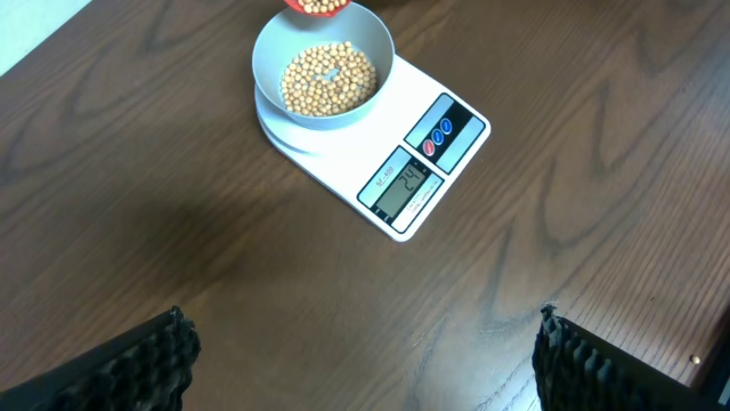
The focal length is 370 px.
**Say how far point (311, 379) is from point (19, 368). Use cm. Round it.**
Best guess: 26 centimetres.

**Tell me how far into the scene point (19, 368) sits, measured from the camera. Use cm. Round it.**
Maybe 32 centimetres.

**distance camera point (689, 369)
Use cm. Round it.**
Close to 31 centimetres.

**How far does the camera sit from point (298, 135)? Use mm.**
Looks like 333 millimetres.

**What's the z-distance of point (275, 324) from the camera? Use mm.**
328 millimetres, roughly.

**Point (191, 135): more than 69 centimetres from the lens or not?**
No

